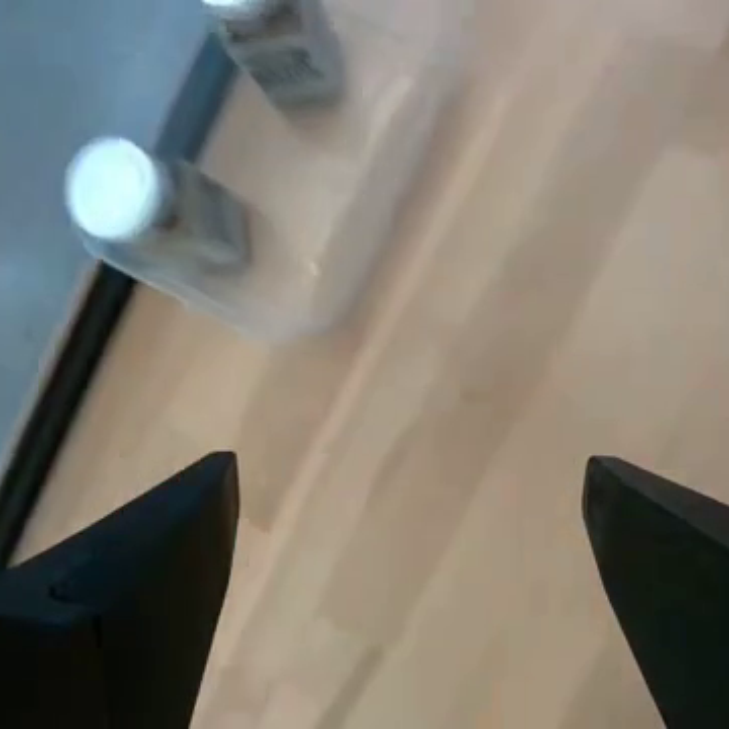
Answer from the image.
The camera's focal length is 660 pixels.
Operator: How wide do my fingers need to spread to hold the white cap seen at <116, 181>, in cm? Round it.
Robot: Approx. 5 cm.
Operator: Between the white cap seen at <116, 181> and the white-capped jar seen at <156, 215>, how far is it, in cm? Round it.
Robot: Approx. 2 cm.
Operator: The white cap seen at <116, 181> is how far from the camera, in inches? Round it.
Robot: Approx. 11 in.
